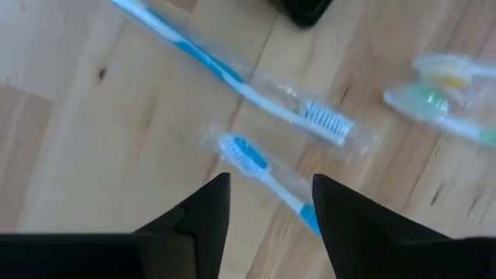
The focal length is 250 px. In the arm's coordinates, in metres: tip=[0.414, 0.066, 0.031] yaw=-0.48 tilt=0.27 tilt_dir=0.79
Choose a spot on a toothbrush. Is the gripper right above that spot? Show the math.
Toothbrush: pixel (240, 153)
Spot straight below the gripper: (261, 167)
Error right in the picture ≈ -0.012 m
Error up in the picture ≈ 0.007 m
Picture right, in the arm's axes = (cos(yaw), sin(yaw)) = (cos(-0.48), sin(-0.48)) = (0.887, -0.462)
Picture up, in the arm's axes = (-sin(yaw), cos(yaw)) = (0.462, 0.887)
Move = error right × picture right + error up × picture up = -0.012 × (0.887, -0.462) + 0.007 × (0.462, 0.887) = (-0.007, 0.012) m
New position = tip + move = (0.414, 0.066) + (-0.007, 0.012) = (0.407, 0.078) m
Length of the move = √((-0.007)² + 0.012²) = 0.014 m
Lined up (within 0.02 m)? 0.014 < 0.02, so yes
